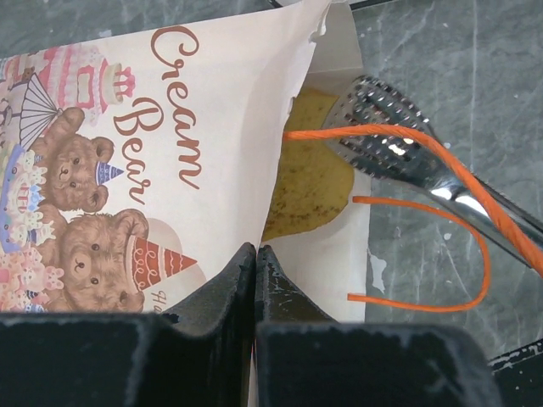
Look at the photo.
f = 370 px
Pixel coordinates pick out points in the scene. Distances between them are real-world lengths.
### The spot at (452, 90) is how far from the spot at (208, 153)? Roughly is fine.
~13 inches

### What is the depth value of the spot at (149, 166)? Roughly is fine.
I'd estimate 8 inches.

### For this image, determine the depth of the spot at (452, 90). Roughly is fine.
Approximately 15 inches.

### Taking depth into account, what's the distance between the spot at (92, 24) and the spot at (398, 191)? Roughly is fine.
Roughly 14 inches.

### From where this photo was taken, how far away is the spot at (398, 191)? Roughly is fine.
Close to 15 inches.

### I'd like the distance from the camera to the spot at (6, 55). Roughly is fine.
It's about 14 inches away.

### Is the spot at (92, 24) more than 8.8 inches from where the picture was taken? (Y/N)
Y.

